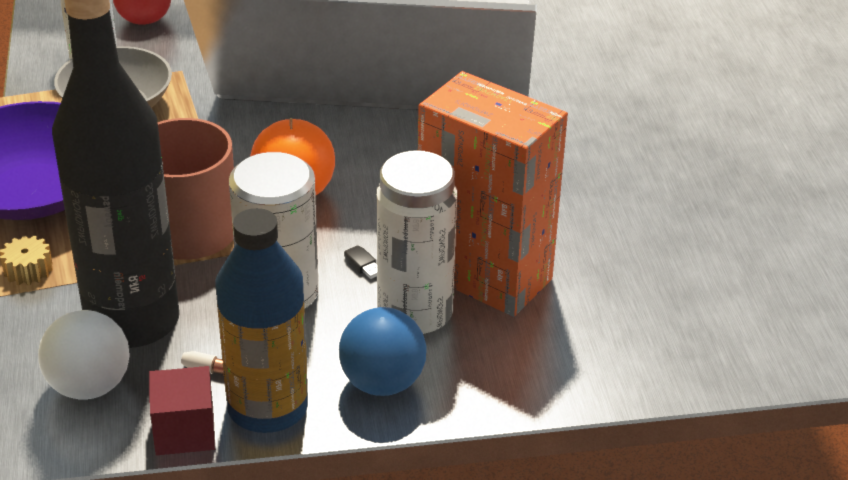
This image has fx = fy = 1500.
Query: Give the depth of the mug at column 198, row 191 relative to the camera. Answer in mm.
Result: 1222
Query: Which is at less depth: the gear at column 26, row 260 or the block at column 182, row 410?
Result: block
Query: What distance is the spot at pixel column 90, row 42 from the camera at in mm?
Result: 1030
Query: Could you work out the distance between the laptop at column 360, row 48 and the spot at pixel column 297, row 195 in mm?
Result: 247
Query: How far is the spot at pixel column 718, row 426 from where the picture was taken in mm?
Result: 1144
